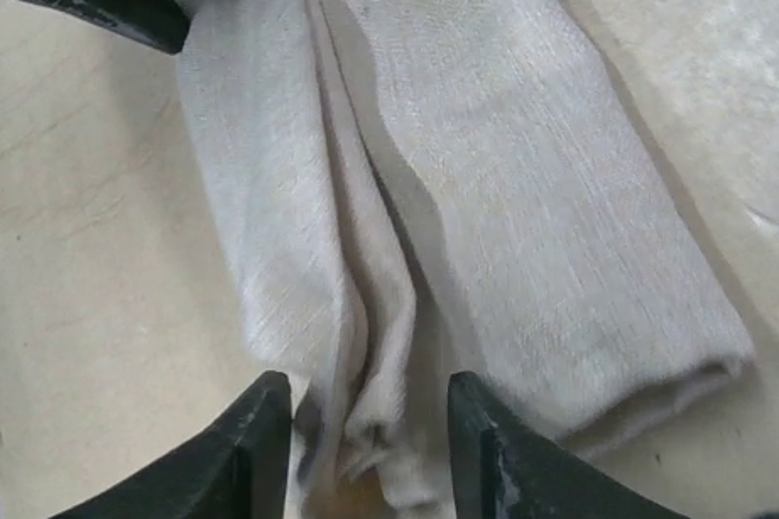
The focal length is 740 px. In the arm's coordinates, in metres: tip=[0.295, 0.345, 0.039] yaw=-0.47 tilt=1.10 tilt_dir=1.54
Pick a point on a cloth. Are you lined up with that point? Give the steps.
Cloth: pixel (455, 237)
Spot straight below the gripper: (386, 383)
Error right in the picture ≈ 0.008 m
Error up in the picture ≈ 0.032 m
Picture right, in the arm's axes = (cos(yaw), sin(yaw)) = (cos(-0.47), sin(-0.47)) = (0.892, -0.453)
Picture up, in the arm's axes = (-sin(yaw), cos(yaw)) = (0.453, 0.892)
Move = error right × picture right + error up × picture up = 0.008 × (0.892, -0.453) + 0.032 × (0.453, 0.892) = (0.022, 0.025) m
Target = tip + move = (0.295, 0.345) + (0.022, 0.025) = (0.317, 0.370) m
Length of the move = √(0.022² + 0.025²) = 0.033 m
Lined up (within 0.02 m)? 0.033 ≥ 0.02, so no
